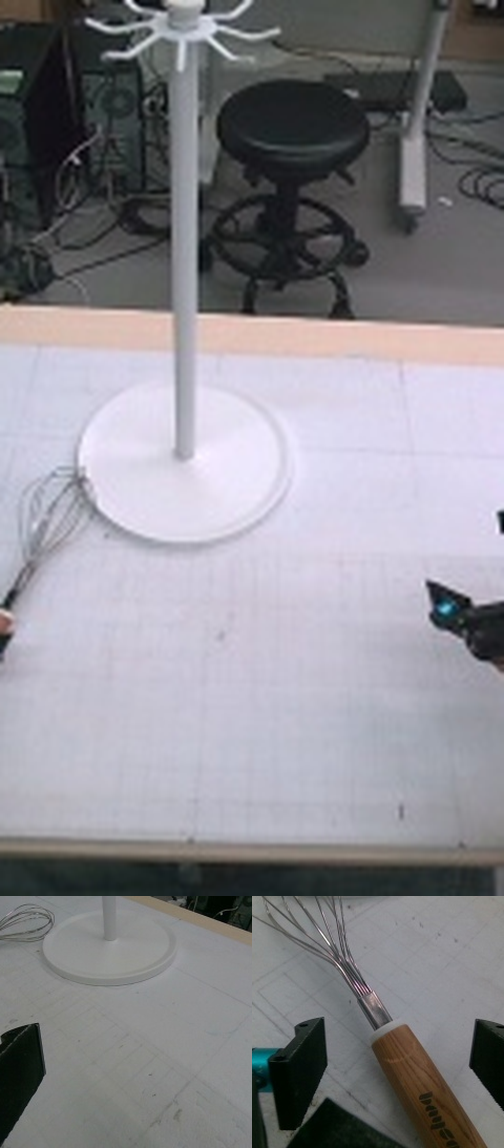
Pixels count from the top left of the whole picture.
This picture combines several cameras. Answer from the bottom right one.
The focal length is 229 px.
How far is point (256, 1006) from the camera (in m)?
0.131
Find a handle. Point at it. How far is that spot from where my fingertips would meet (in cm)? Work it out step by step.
Where the fingertips would meet: pixel (396, 1037), depth ≈ 11.4 cm
Handle: pixel (417, 1073), depth ≈ 10.4 cm
Ahead = object depth - fingertip depth = 10.4 - 11.4 = -1.0 cm
Right of the fingertips ≈ 0.9 cm
Down from the fingertips ≈ 1.6 cm
Total distance = √(ahead² + right² + down²) = √((-1.0)² + 0.9² + 1.6²) = 2.1 cm
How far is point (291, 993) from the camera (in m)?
0.139
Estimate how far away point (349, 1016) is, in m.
0.138
